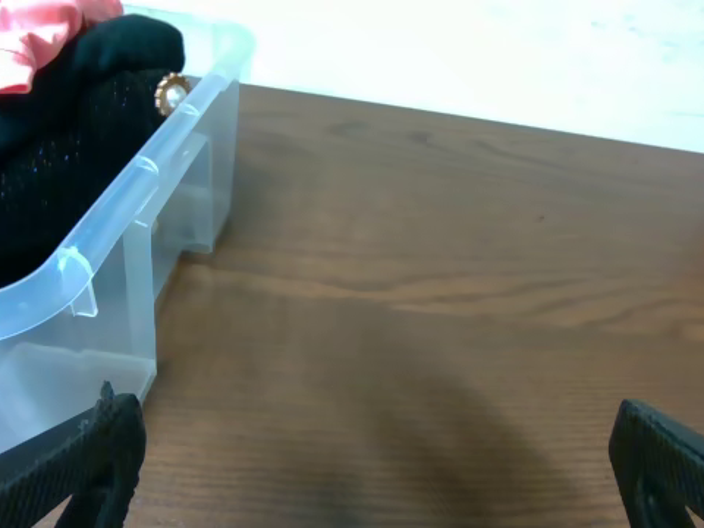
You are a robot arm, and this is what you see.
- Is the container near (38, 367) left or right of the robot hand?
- The answer is left.
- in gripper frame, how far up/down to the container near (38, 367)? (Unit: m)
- Move 0.039 metres down.
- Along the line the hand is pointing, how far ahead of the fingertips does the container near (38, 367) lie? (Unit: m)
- Still 0.073 metres.
